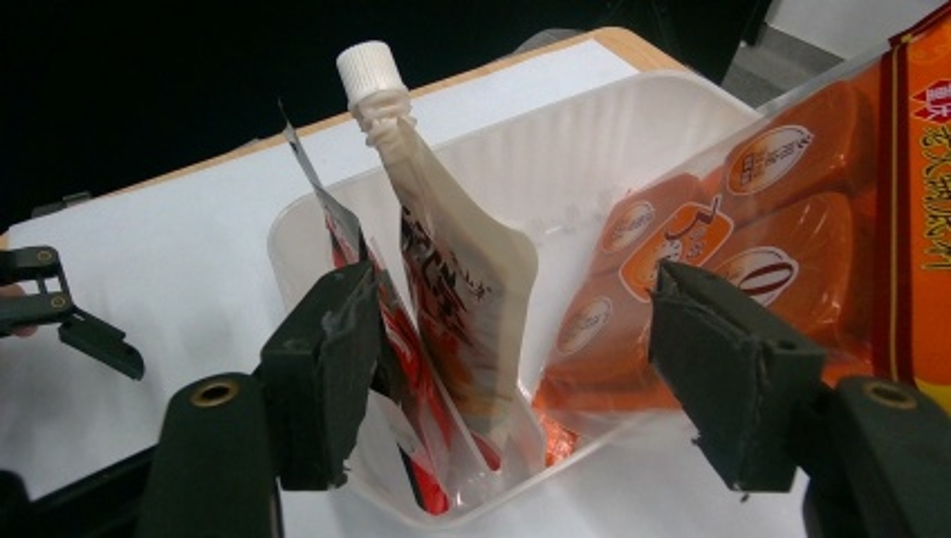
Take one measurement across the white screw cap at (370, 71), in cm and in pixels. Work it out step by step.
Physical span ≈ 1.5 cm
Edge pixels: (344, 80), (393, 64)
Span in the image = √((393 - 344)² + (80 - 64)²) = 52 px
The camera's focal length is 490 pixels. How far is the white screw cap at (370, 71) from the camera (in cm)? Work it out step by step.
Distance from the camera = focal length × physical span / span in the image = 490 × 1.5 / 52 = 14.1 cm
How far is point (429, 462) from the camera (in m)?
0.198
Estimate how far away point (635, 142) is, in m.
0.292
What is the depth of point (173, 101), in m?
0.921
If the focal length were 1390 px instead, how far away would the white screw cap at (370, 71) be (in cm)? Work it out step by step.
Distance from the camera = focal length × physical span / span in the image = 1390 × 1.5 / 52 = 40.1 cm
